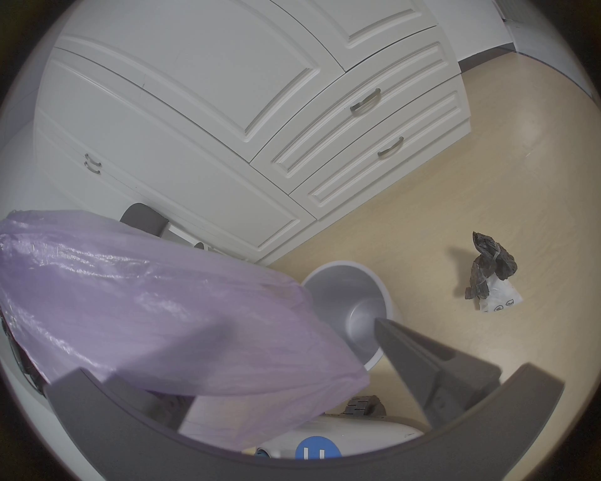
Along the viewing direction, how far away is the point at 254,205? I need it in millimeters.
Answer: ~621 mm
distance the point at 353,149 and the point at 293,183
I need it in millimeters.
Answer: ~236 mm
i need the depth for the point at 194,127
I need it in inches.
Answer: ~14.7 in
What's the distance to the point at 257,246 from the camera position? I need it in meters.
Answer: ~0.818 m
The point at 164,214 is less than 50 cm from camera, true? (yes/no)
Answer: No
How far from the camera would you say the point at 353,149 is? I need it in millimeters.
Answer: ~480 mm
